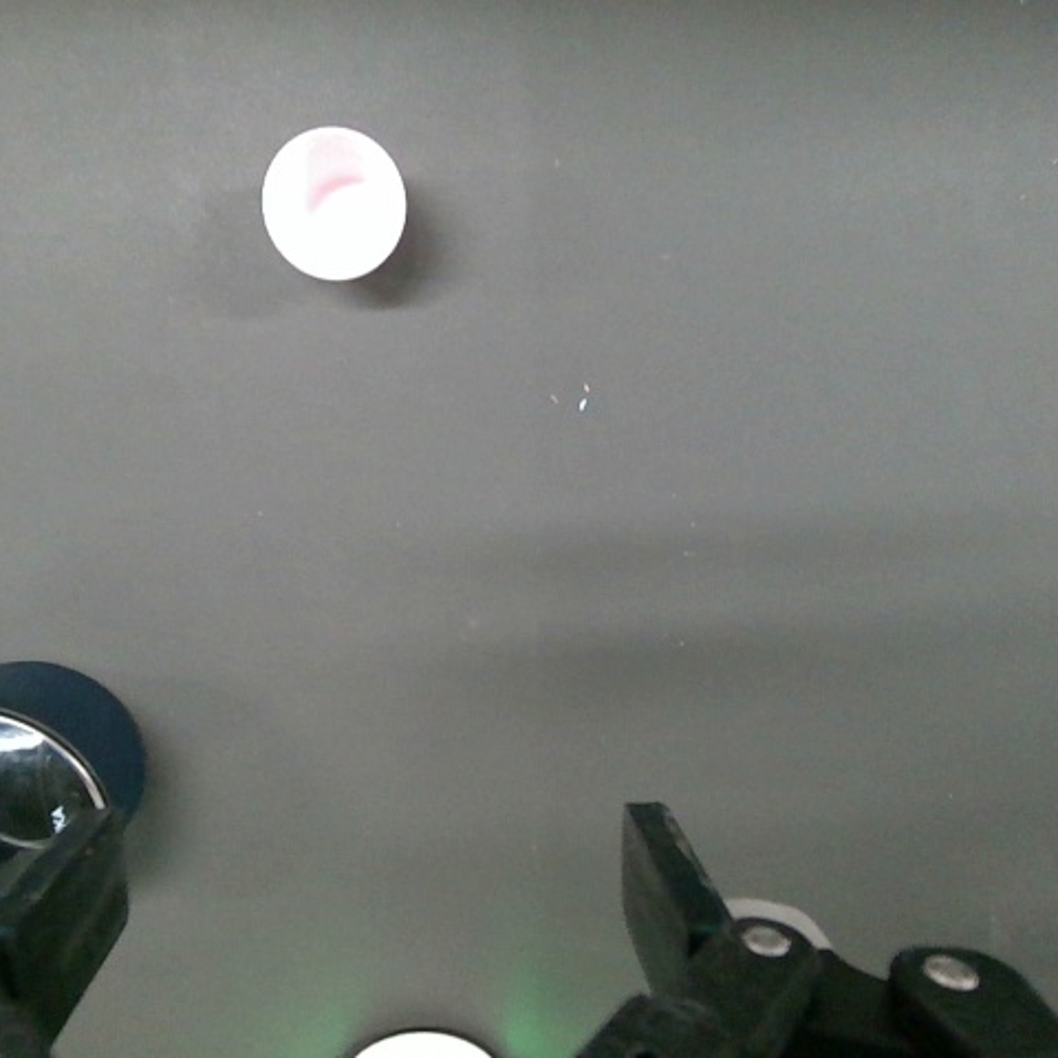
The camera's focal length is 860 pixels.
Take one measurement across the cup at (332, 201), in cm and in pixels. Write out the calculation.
Physical size ≈ 8.2 cm
Edges: (294, 137), (373, 269)
Size in the image = √((373 - 294)² + (269 - 137)²) = 154 px
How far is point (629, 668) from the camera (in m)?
0.60
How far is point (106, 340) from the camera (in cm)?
54.4
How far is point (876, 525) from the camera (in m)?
0.58
